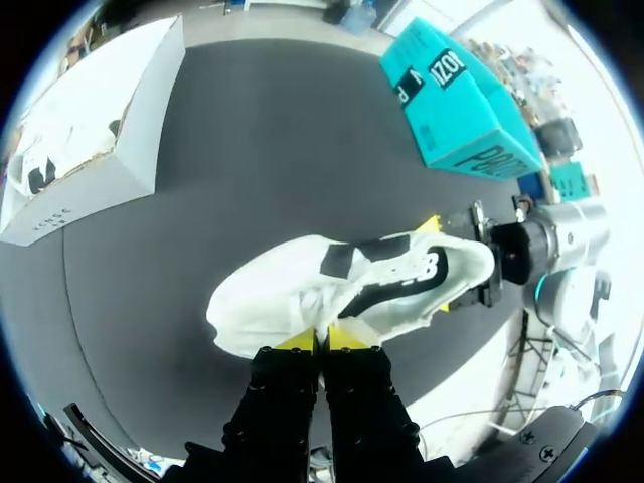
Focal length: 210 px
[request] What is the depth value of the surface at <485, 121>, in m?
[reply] It's 0.181 meters away.
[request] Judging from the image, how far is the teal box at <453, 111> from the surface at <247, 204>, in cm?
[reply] 31.7 centimeters or so.
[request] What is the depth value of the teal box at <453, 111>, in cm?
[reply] That's 22.3 centimeters.
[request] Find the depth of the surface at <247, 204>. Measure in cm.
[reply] Maybe 22.0 centimeters.
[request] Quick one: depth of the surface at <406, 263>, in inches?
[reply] Close to 6.9 inches.
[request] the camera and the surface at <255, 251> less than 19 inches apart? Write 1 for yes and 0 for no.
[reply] 1
